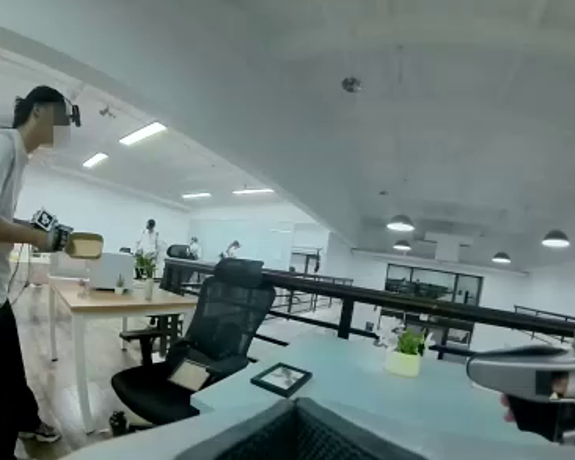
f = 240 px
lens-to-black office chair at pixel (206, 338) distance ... 1.17 m.
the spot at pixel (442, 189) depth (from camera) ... 4.04 m.
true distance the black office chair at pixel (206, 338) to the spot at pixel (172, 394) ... 0.40 m.
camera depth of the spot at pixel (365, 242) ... 6.53 m.
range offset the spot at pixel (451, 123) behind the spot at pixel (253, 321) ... 1.44 m.
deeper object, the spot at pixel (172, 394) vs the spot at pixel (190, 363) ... The spot at pixel (190, 363).
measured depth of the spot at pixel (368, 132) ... 3.25 m.
